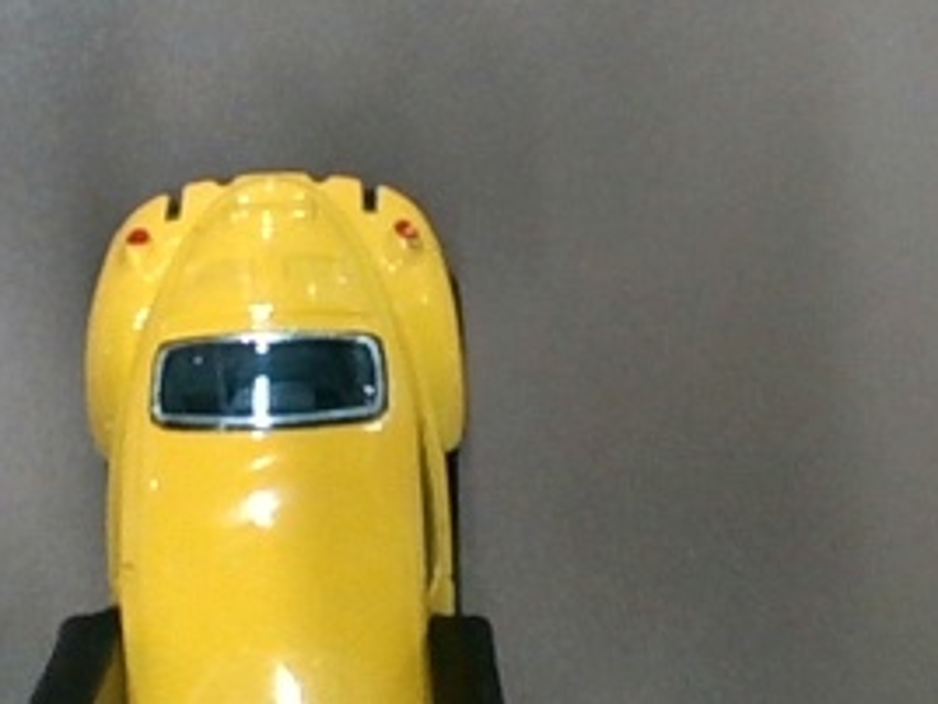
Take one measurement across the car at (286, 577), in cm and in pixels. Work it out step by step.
Physical span ≈ 4.1 cm
Edge pixels: (110, 577), (453, 577)
Span in pixels = 453 - 110 = 343 px
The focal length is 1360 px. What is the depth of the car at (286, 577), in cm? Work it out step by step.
Distance = focal length · physical span / span in pixels = 1360 · 4.1 / 343 = 16.3 cm
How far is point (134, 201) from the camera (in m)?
0.178
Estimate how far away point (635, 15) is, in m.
0.182
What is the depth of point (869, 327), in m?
0.192
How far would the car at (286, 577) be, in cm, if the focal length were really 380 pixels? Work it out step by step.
Distance = focal length · physical span / span in pixels = 380 · 4.1 / 343 = 4.5 cm
